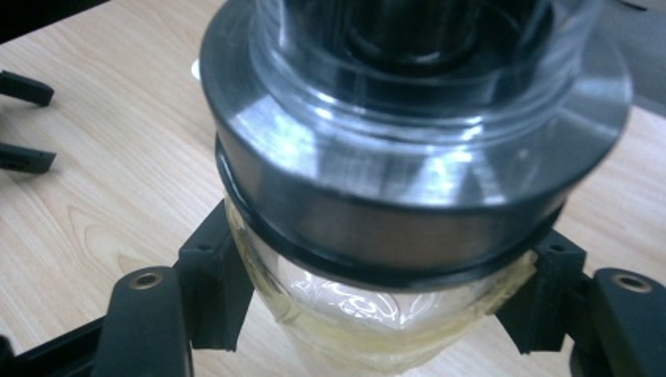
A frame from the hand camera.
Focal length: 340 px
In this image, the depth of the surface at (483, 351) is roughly 23.5cm.
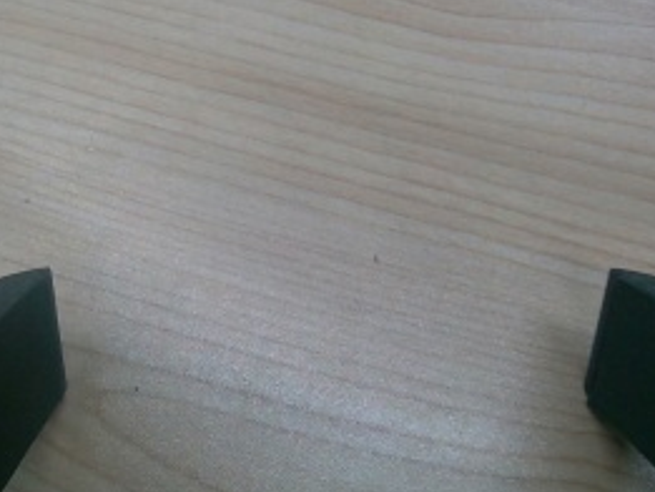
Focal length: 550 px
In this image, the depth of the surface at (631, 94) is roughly 13.4cm.
